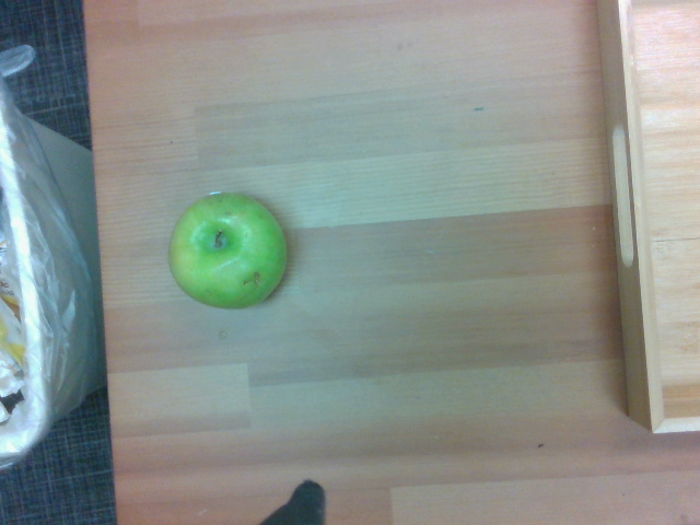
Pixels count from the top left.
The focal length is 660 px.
### How far does the camera sit from pixel (380, 36)?
a. 28.9 centimeters b. 45.1 centimeters
b

### Depth reading at pixel (105, 105)?
a. 31.5 centimeters b. 46.1 centimeters
b

### Find the distance between pixel (561, 148) and the camera.
a. 148.4 centimeters b. 43.6 centimeters c. 80.4 centimeters
b

